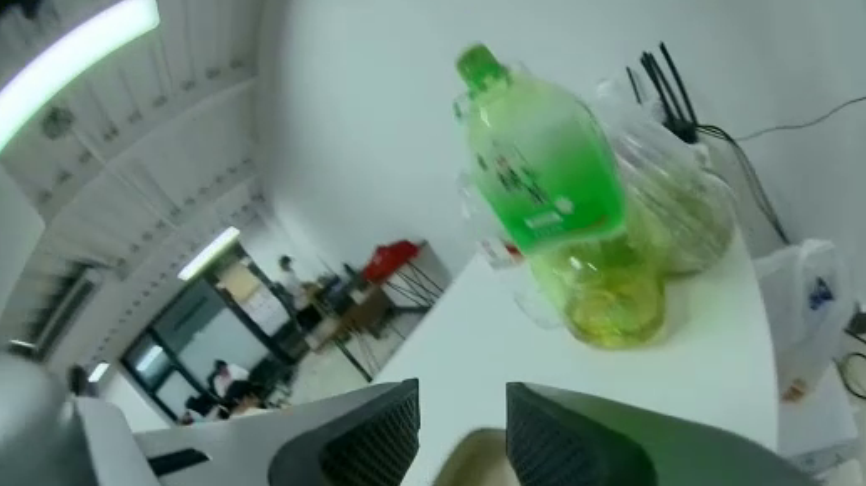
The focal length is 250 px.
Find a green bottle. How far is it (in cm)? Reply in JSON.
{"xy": [545, 170], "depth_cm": 15.7}
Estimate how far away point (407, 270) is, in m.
2.079
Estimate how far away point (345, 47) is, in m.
1.009
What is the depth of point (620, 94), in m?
0.509
